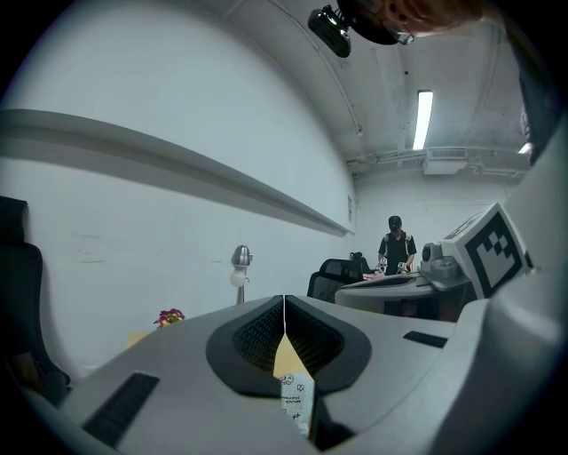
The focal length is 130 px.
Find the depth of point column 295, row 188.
1.116 m
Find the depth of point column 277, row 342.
0.089 m
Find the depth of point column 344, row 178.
2.622 m
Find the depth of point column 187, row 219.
0.606 m
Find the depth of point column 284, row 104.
1.026 m
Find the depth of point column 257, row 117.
0.778 m
